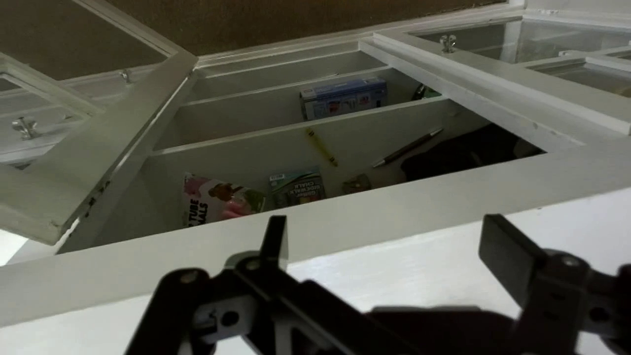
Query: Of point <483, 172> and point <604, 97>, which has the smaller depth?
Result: It looks like point <483, 172> is nearer.
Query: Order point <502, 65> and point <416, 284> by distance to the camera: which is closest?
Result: I'd say point <416, 284>.
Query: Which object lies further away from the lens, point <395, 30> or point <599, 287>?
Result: The farther one is point <395, 30>.
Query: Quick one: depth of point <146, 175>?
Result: Depth: 22.3 in.
